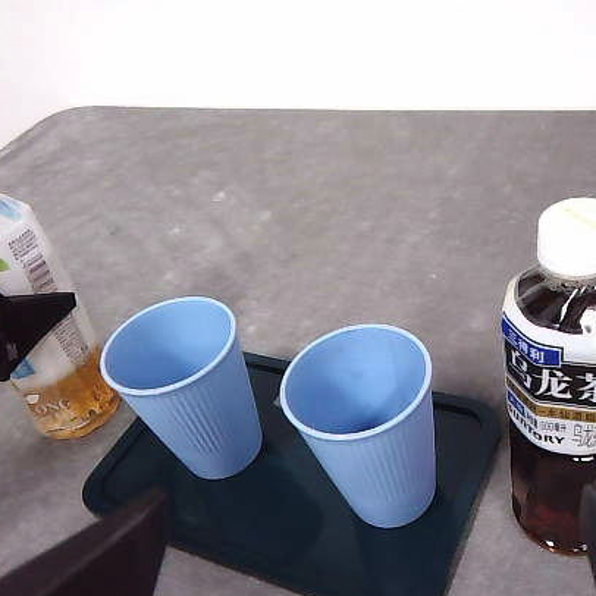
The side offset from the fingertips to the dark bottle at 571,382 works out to 8 centimeters to the right.
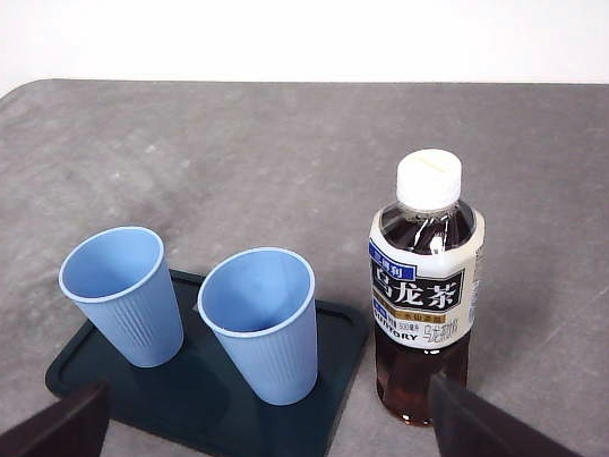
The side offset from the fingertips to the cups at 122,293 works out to 11 centimeters to the left.
